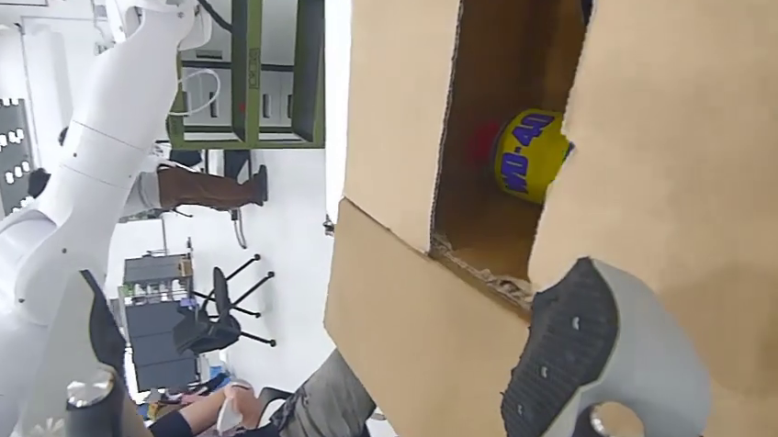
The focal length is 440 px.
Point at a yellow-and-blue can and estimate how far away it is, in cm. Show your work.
Pixel: (530, 157)
Edge pixels: (509, 193), (550, 111)
Size in the image = √((550 − 509)² + (193 − 111)²) = 92 px
Actual size ≈ 6.0 cm
Depth = focal length × actual size / size in the image = 440 × 6.0 / 92 = 28.7 cm
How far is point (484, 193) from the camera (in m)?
0.344
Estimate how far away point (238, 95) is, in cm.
184.9
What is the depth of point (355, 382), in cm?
100.4
